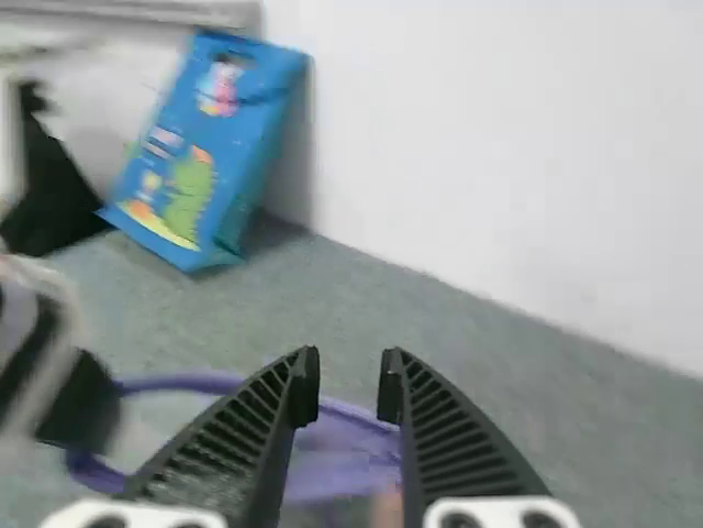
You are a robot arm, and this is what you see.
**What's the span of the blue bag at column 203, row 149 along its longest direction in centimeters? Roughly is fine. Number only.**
26

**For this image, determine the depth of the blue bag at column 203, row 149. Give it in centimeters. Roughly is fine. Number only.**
55

